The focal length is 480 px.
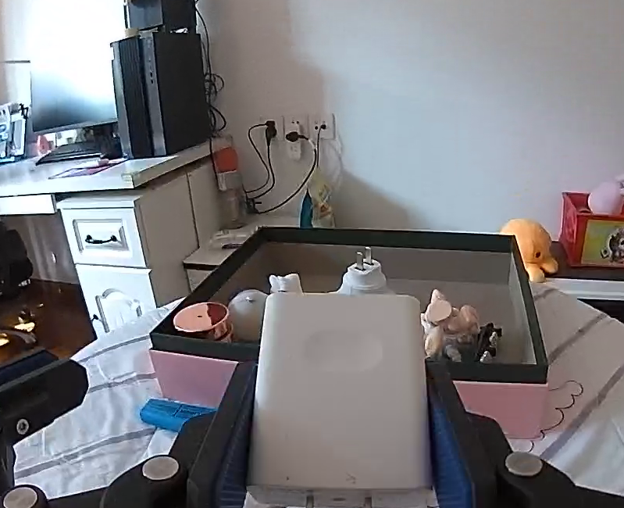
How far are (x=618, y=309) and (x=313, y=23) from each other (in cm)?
120.9

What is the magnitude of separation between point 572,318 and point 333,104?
1.192 metres

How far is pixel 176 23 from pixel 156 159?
43.4 centimetres

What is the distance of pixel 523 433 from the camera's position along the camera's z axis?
278 mm

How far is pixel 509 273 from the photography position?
47.5cm

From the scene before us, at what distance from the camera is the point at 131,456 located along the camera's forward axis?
0.956 ft

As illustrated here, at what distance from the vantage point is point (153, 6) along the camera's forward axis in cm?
123.0

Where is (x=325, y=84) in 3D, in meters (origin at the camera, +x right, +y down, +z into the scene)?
(0.038, -0.530, 1.441)

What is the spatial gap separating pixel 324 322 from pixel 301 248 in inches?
16.50

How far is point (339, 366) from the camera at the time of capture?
10.6 centimetres

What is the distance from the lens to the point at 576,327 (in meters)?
0.388

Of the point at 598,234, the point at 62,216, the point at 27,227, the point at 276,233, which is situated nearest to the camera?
the point at 276,233

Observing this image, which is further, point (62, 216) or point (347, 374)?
point (62, 216)

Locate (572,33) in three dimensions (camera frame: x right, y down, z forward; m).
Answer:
(0.757, -0.653, 1.156)

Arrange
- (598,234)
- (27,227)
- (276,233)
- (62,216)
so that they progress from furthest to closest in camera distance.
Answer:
(27,227)
(62,216)
(598,234)
(276,233)

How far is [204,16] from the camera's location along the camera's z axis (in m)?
1.472

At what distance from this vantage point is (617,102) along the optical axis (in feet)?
3.876

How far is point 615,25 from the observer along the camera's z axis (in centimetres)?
110.0

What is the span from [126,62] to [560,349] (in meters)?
1.311

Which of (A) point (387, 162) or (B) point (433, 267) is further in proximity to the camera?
(A) point (387, 162)

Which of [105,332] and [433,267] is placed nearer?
[433,267]

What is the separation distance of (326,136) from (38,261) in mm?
1680

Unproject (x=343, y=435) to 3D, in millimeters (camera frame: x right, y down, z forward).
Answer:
(6, 38, 96)
